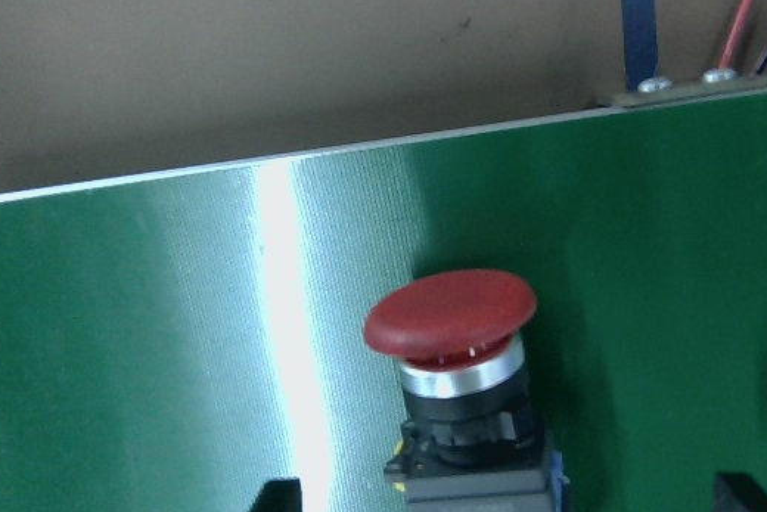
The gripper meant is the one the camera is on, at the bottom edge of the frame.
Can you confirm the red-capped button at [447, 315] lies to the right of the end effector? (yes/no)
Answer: No
